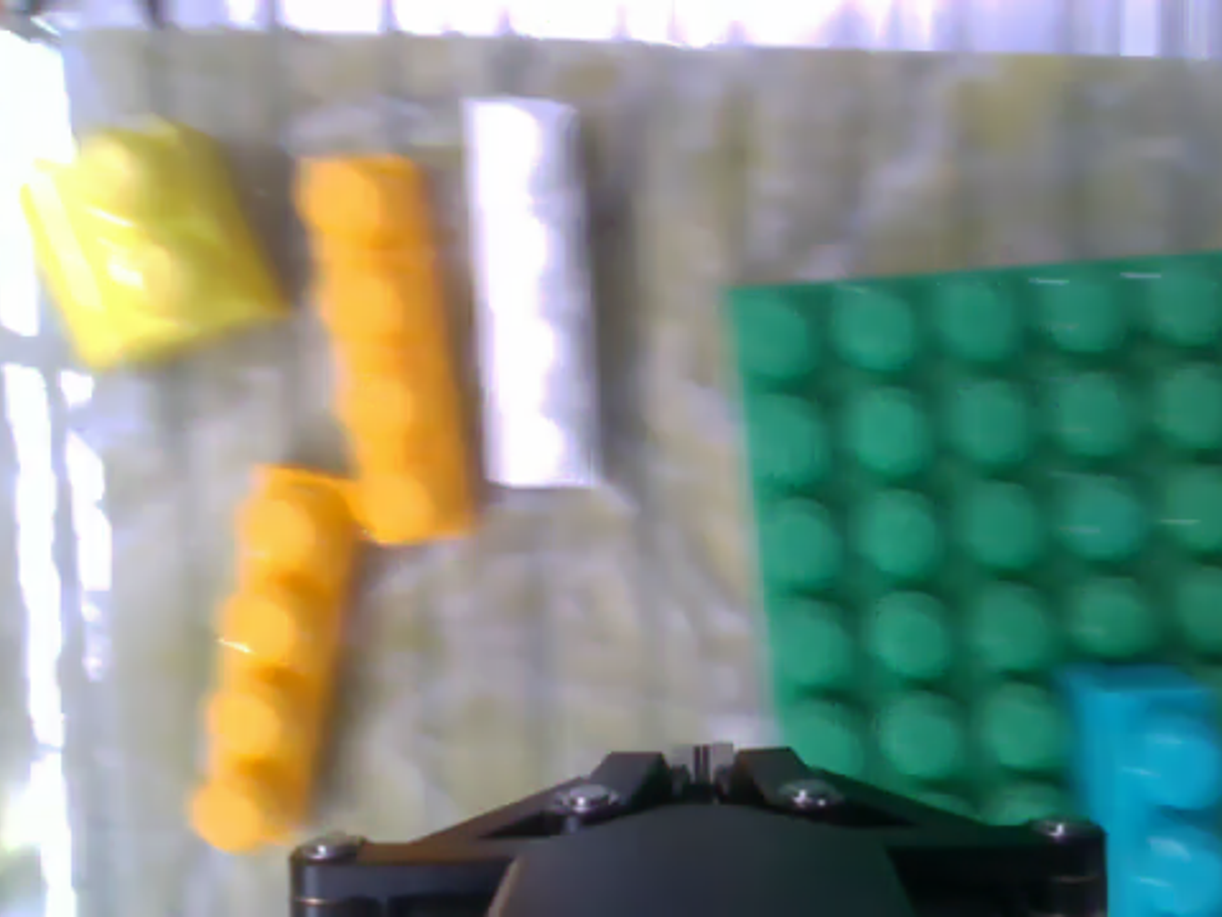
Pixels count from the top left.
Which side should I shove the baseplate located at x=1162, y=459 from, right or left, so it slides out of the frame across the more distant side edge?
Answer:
right
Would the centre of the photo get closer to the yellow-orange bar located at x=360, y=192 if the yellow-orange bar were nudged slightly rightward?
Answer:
yes
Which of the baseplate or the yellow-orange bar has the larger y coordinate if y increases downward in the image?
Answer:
the baseplate
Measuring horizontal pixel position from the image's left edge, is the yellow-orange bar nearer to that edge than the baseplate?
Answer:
yes
